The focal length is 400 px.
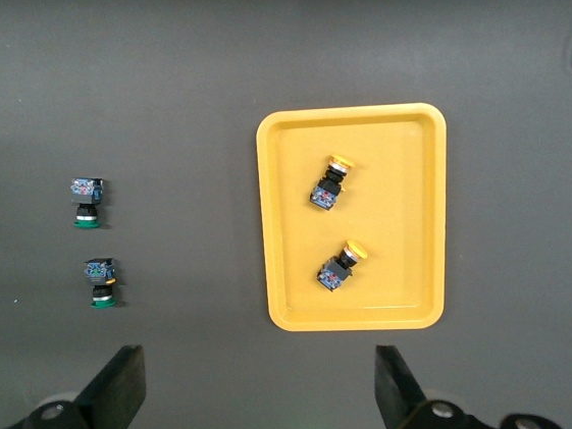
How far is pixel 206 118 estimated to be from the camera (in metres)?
0.59

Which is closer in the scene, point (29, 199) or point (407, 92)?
point (407, 92)

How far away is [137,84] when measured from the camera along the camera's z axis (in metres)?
0.59

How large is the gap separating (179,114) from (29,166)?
26.9cm

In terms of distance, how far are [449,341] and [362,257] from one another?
0.21 meters

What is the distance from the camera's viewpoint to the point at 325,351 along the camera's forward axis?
0.65 meters

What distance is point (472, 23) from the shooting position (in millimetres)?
545

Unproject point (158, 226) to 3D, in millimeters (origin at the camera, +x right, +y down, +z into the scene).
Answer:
(-205, 20, 630)

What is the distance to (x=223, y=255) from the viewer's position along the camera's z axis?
630 mm

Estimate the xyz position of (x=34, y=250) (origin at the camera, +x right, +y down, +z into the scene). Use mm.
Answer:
(-426, 60, 653)

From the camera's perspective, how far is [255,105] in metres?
0.59

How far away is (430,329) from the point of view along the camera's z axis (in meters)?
0.62

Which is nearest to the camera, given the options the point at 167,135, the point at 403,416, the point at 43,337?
the point at 403,416

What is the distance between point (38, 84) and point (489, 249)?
73.9 centimetres

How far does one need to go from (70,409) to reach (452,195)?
575 millimetres

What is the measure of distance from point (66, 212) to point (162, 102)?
244mm

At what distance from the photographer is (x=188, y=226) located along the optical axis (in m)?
0.63

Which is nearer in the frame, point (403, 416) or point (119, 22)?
point (403, 416)

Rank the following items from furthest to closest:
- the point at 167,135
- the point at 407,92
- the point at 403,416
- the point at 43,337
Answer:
the point at 43,337 > the point at 167,135 > the point at 407,92 > the point at 403,416

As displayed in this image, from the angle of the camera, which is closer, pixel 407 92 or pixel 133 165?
pixel 407 92

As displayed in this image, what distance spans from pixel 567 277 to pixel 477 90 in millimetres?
313

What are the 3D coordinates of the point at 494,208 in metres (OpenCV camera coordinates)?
(0.307, -0.009, 0.585)

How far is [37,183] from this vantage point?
632 mm
